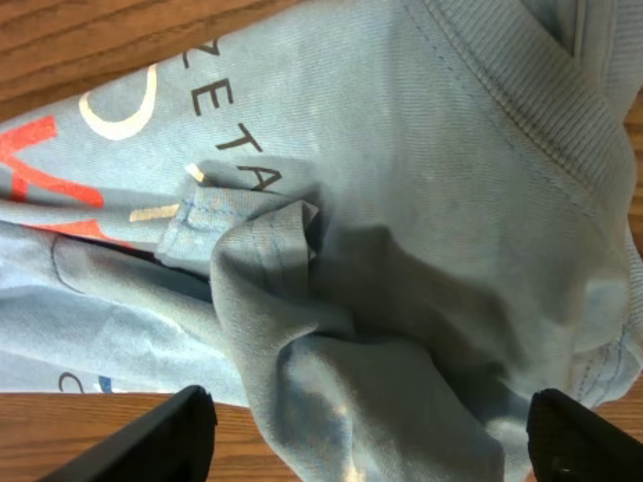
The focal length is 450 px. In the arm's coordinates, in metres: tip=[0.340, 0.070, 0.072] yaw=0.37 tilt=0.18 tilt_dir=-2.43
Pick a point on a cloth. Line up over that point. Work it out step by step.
Cloth: at (301, 226)
Going straight down, the gripper lands at: (402, 273)
Gap right in the image ≈ -0.029 m
Gap up in the image ≈ 0.020 m
Image right, in the arm's axes = (cos(yaw), sin(yaw)) = (cos(0.37), sin(0.37)) = (0.932, 0.362)
Image up, in the arm's axes = (-sin(yaw), cos(yaw)) = (-0.362, 0.932)
Move = gap right × image right + gap up × image up = -0.029 × (0.932, 0.362) + 0.020 × (-0.362, 0.932) = (-0.034, 0.008) m
Target = tip + move = (0.340, 0.070) + (-0.034, 0.008) = (0.306, 0.078) m
Distance to move = √((-0.034)² + 0.008²) = 0.035 m
Already lined up (within 0.02 m)? 0.035 ≥ 0.02, so no
